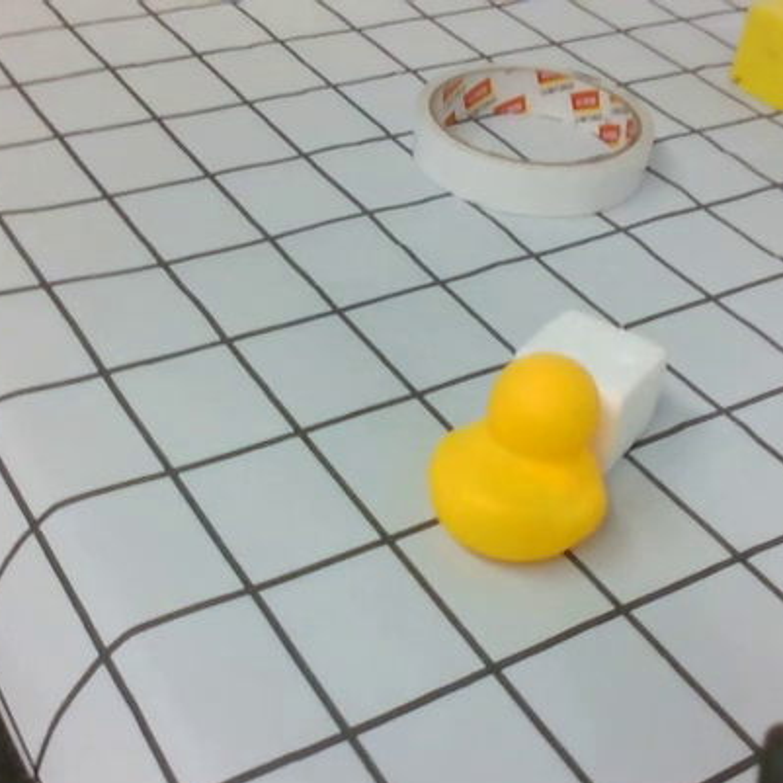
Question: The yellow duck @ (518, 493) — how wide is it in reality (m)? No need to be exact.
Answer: 0.04 m

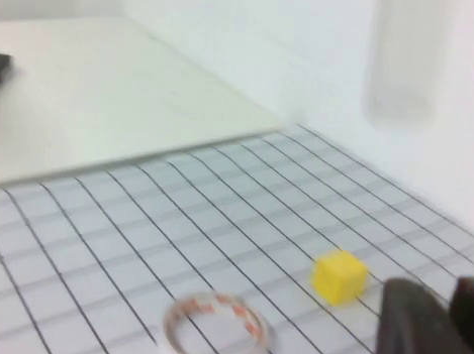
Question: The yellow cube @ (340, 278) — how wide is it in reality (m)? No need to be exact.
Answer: 0.05 m

